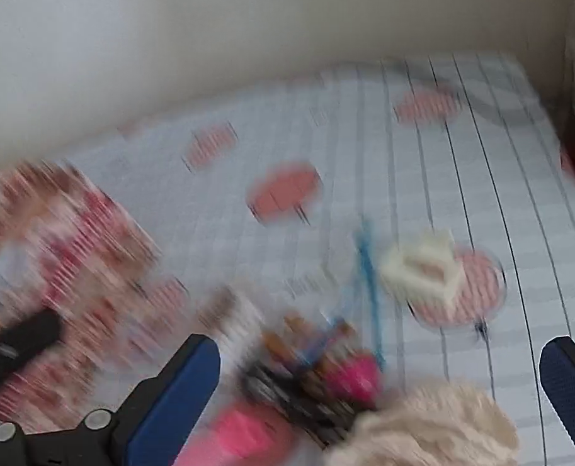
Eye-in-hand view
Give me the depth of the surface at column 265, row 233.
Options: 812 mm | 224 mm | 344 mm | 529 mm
344 mm
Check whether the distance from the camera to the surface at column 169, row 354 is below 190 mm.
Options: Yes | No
No
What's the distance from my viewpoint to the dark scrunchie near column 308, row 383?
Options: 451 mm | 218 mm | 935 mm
218 mm
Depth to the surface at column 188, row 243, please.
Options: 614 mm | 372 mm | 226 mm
372 mm
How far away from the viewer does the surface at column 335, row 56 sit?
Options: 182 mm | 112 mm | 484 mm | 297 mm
484 mm
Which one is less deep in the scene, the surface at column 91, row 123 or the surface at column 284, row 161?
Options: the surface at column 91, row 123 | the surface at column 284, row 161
the surface at column 284, row 161
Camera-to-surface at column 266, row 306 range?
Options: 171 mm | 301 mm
301 mm
